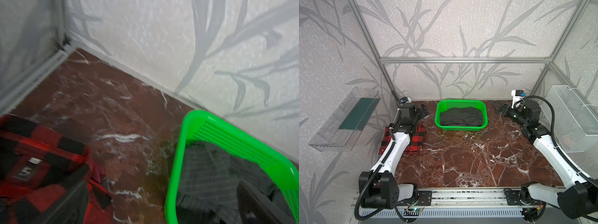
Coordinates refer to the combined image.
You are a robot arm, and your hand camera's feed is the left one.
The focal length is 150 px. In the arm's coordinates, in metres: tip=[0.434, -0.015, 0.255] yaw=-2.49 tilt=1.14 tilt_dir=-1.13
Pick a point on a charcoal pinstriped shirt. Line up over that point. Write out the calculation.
Charcoal pinstriped shirt: pixel (203, 175)
Going straight down, the gripper lands at: (110, 210)
Gap right in the picture ~ 0.195 m
Gap up in the picture ~ 0.065 m
Picture right, in the arm's axes = (cos(yaw), sin(yaw)) = (cos(-2.49), sin(-2.49)) = (-0.795, -0.606)
Picture up, in the arm's axes = (-sin(yaw), cos(yaw)) = (0.606, -0.795)
Move = gap right * picture right + gap up * picture up = 0.195 * (-0.795, -0.606) + 0.065 * (0.606, -0.795) = (-0.116, -0.170) m
Target = tip + move = (0.434, -0.015) + (-0.116, -0.170) = (0.318, -0.185) m
Length of the move = sqrt((-0.116)**2 + (-0.170)**2) = 0.206 m
Already lined up (within 0.02 m)? 0.206 >= 0.02, so no
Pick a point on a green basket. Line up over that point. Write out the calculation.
Green basket: pixel (177, 156)
Going straight down, the gripper lands at: (110, 210)
Gap right in the picture ~ 0.103 m
Gap up in the picture ~ 0.080 m
Picture right, in the arm's axes = (cos(yaw), sin(yaw)) = (cos(-2.49), sin(-2.49)) = (-0.795, -0.606)
Picture up, in the arm's axes = (-sin(yaw), cos(yaw)) = (0.606, -0.795)
Move = gap right * picture right + gap up * picture up = 0.103 * (-0.795, -0.606) + 0.080 * (0.606, -0.795) = (-0.033, -0.126) m
Target = tip + move = (0.434, -0.015) + (-0.033, -0.126) = (0.401, -0.141) m
Length of the move = sqrt((-0.033)**2 + (-0.126)**2) = 0.130 m
Already lined up (within 0.02 m)? 0.130 >= 0.02, so no
